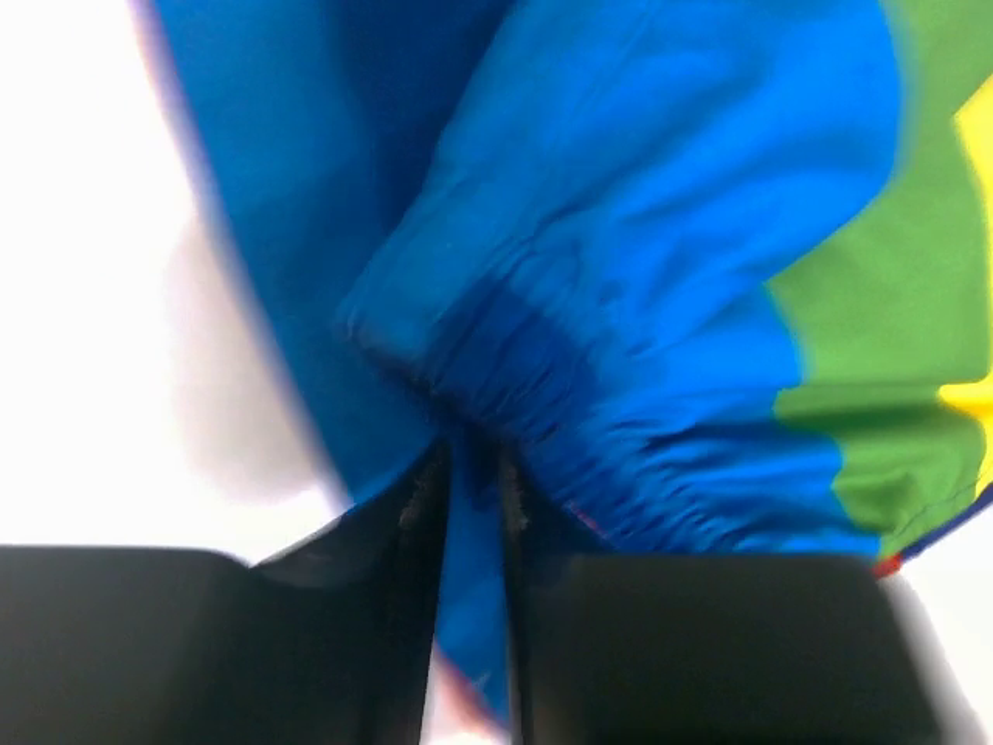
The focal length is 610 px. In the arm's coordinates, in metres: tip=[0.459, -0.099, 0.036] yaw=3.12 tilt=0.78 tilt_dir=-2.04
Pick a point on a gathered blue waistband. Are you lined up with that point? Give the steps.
Gathered blue waistband: pixel (621, 419)
Where the gripper would land if lowered vertically: (460, 437)
Error right in the image: about 0.050 m
Error up in the image: about -0.001 m
Image right, in the arm's axes = (cos(yaw), sin(yaw)) = (cos(3.12), sin(3.12)) = (-1.000, 0.022)
Image up, in the arm's axes = (-sin(yaw), cos(yaw)) = (-0.022, -1.000)
Move = error right * image right + error up * image up = 0.050 * (-1.000, 0.022) + (-0.001) * (-0.022, -1.000) = (-0.050, 0.002) m
Goal = tip + move = (0.459, -0.099) + (-0.050, 0.002) = (0.409, -0.097) m
Length of the move = sqrt((-0.050)^2 + 0.002^2) = 0.050 m
Lined up (within 0.02 m)? 0.050 >= 0.02, so no
